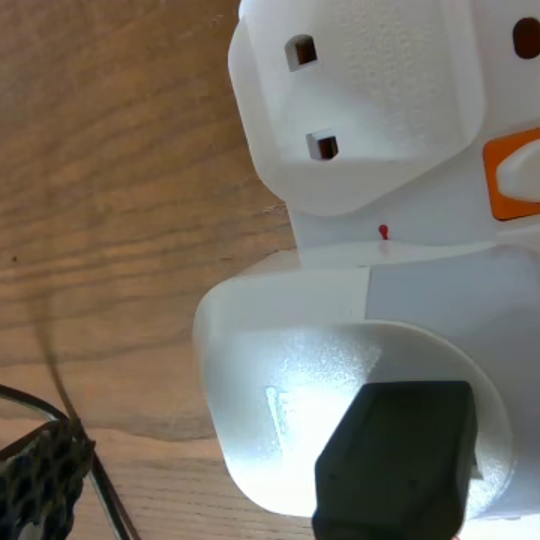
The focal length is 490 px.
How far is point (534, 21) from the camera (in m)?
0.082
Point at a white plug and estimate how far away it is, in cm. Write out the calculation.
Position in the image: (356, 69)
Endpoints: (240, 108), (483, 108)
Span in pixels = 483 - 240 = 243 px
Real span ≈ 4.7 cm
Depth = focal length * real span / span in pixels = 490 * 4.7 / 243 = 9.5 cm
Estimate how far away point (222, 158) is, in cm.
14.1
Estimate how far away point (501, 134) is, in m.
0.087
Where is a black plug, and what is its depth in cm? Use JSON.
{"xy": [392, 467], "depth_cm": 5.3}
